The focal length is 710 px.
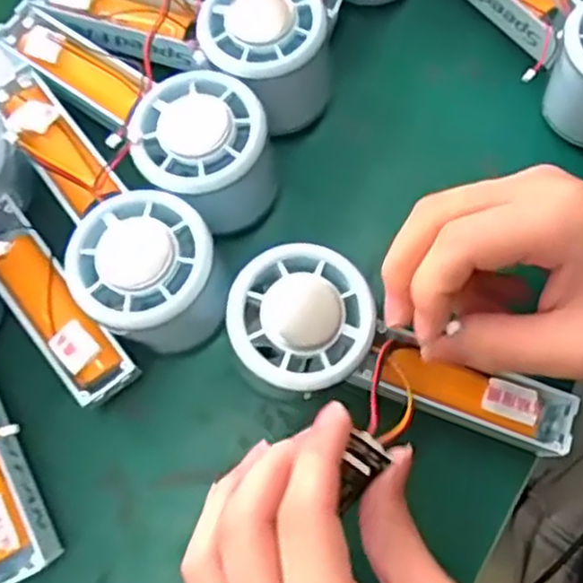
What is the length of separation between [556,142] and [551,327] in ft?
0.465

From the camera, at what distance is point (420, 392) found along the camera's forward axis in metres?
0.295

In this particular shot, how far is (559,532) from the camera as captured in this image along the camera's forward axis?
0.459 m

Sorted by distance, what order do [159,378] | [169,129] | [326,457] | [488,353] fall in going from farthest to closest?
1. [159,378]
2. [169,129]
3. [488,353]
4. [326,457]

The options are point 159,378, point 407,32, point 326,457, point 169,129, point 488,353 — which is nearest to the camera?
point 326,457

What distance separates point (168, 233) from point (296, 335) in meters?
0.065

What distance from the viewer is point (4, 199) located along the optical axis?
31.2 cm

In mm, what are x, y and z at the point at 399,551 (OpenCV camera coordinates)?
(38, 91, 254)

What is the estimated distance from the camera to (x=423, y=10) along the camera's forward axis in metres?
0.382

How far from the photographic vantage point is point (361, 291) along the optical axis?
0.931 feet

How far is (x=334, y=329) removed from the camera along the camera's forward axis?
278 mm

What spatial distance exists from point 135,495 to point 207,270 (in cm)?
11.0

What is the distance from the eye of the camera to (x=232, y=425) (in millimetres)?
328

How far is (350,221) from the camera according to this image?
347 mm

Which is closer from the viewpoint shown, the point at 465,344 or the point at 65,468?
the point at 465,344

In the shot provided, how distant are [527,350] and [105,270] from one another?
0.541 feet

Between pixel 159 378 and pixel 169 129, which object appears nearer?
pixel 169 129

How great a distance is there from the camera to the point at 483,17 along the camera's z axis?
0.367m

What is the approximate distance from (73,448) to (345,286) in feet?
0.467

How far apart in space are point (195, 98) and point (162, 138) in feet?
0.075

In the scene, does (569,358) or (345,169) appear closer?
(569,358)

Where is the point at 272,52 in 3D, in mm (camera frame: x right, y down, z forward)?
(-9, -105, 306)

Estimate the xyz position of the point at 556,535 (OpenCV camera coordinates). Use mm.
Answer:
(171, 157, 459)
